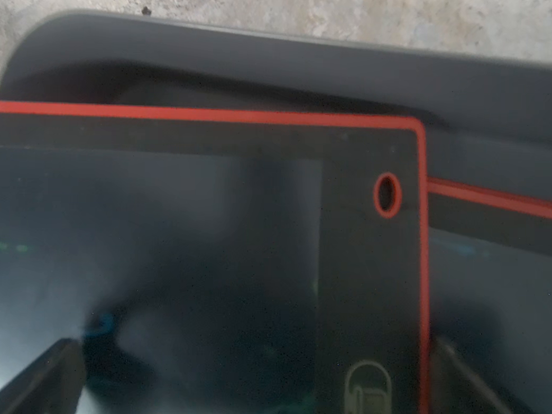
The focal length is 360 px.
**With a tolerance of 1.7 cm, is the gripper pointed at the tablet at (x=212, y=241)?
Options: Yes | No**
No

